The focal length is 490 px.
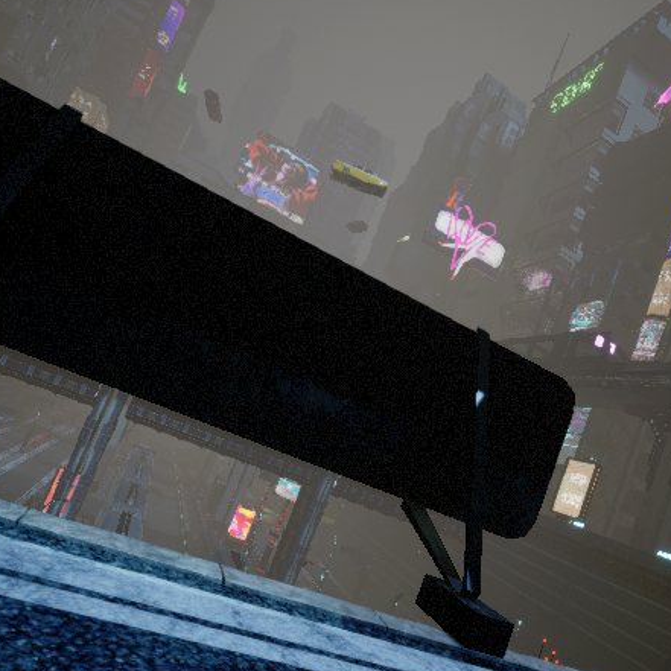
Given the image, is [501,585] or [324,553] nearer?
[501,585]

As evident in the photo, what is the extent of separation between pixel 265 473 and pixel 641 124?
71.4 metres

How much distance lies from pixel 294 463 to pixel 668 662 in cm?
2078

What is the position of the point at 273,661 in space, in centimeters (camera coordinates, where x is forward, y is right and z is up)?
(218, -31, -158)

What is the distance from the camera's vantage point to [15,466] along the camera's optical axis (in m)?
44.7

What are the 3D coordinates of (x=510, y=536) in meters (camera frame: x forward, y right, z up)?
(5.60, 2.07, -2.41)

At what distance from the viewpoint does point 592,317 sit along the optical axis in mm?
47361

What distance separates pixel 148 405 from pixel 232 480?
26.3 metres

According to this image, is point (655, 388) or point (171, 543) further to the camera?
point (171, 543)

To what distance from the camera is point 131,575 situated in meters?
2.57

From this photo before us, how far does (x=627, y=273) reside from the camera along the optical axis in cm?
4973

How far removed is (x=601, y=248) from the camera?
55.2m

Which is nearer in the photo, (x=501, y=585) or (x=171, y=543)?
(x=501, y=585)

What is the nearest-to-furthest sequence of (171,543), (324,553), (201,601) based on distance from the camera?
(201,601)
(171,543)
(324,553)

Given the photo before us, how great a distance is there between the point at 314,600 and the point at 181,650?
1.44 meters

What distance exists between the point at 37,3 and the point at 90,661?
3396 inches

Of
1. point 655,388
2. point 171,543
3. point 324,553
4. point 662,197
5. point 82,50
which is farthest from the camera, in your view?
point 82,50

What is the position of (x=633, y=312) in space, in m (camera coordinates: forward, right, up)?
(47.83, 28.38, 1.81)

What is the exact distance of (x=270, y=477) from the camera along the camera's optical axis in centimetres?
4243

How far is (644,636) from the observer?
21538mm

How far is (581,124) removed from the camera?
7797cm

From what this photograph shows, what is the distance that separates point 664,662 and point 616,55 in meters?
82.6

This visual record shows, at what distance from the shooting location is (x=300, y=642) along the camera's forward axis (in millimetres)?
2501
